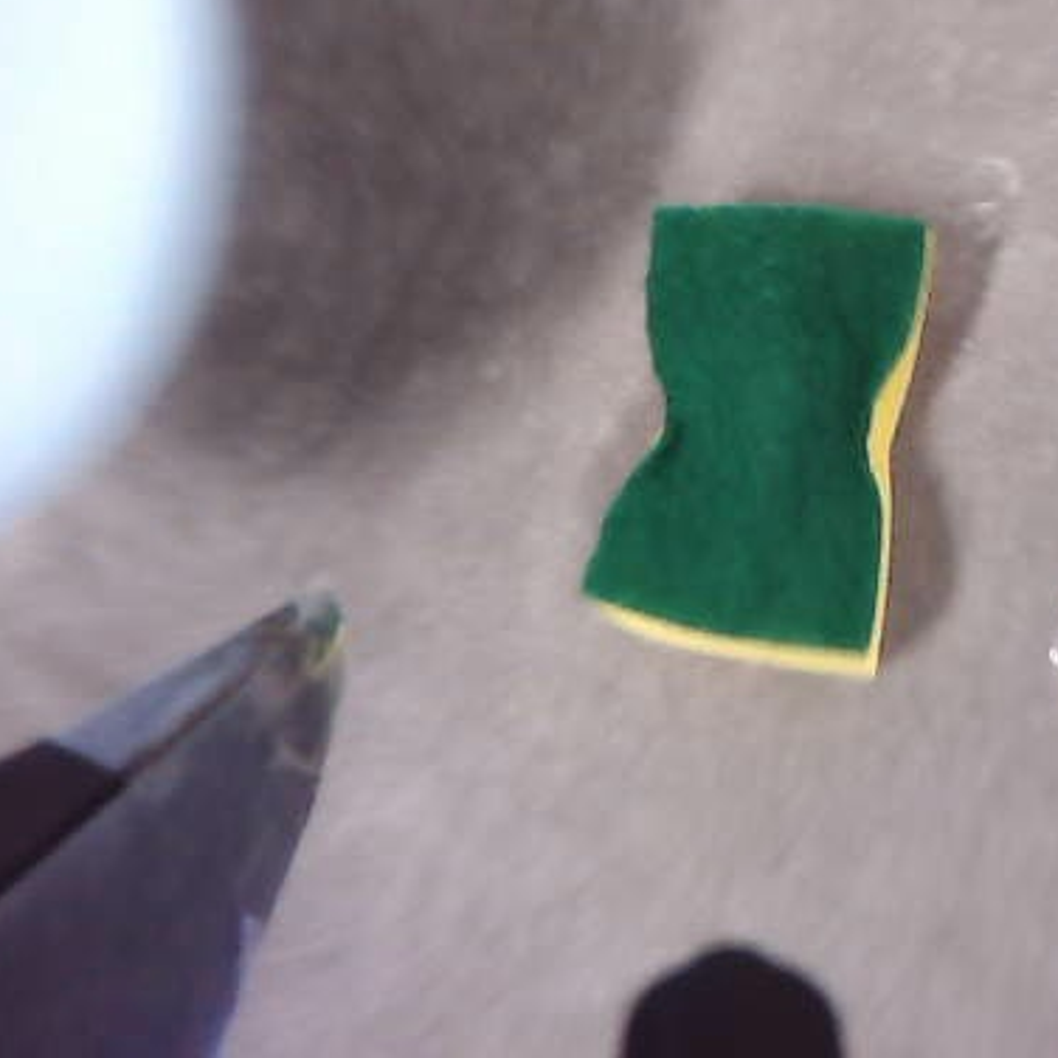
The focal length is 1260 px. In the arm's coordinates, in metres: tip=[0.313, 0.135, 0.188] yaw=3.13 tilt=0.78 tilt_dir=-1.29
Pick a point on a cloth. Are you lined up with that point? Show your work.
Cloth: at (766, 434)
Where the gripper would land if lowered vertically: (921, 794)
Gap right in the image: about -0.027 m
Gap up in the image: about 0.074 m
Image right, in the arm's axes = (cos(yaw), sin(yaw)) = (cos(3.13), sin(3.13)) = (-1.000, 0.012)
Image up, in the arm's axes = (-sin(yaw), cos(yaw)) = (-0.012, -1.000)
Move = gap right * image right + gap up * image up = -0.027 * (-1.000, 0.012) + 0.074 * (-0.012, -1.000) = (0.026, -0.074) m
Goal = tip + move = (0.313, 0.135) + (0.026, -0.074) = (0.339, 0.061) m
Length of the move = sqrt(0.026^2 + (-0.074)^2) = 0.078 m
Lined up (within 0.02 m)? 0.078 >= 0.02, so no
